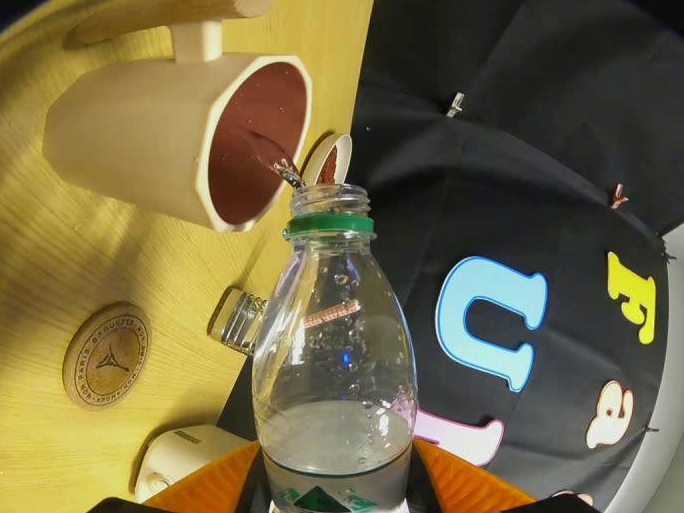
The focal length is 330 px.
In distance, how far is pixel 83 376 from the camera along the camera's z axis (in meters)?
0.162

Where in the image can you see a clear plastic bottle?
(333,370)

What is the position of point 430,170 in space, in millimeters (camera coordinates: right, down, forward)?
(245, -284, 876)

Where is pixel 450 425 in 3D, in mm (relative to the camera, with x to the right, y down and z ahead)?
(228, 390, 562)

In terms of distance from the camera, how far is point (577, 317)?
708mm

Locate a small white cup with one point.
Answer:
[333, 158]

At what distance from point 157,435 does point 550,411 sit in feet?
2.675

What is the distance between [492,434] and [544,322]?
1.108 feet

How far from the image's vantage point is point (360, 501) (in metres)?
0.081

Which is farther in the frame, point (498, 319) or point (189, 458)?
point (498, 319)

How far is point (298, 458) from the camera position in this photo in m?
0.086

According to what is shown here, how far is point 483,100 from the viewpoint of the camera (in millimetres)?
806

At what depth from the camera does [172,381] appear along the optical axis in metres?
0.298

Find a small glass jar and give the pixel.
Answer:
(237, 322)

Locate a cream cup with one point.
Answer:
[163,142]

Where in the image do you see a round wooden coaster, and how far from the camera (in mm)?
(106, 356), 188 mm

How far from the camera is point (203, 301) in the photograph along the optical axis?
1.133 ft

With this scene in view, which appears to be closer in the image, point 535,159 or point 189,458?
point 189,458

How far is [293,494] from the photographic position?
3.31 inches

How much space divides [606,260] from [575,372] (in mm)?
452

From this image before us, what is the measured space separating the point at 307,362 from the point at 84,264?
0.178 metres

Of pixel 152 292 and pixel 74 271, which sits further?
pixel 152 292
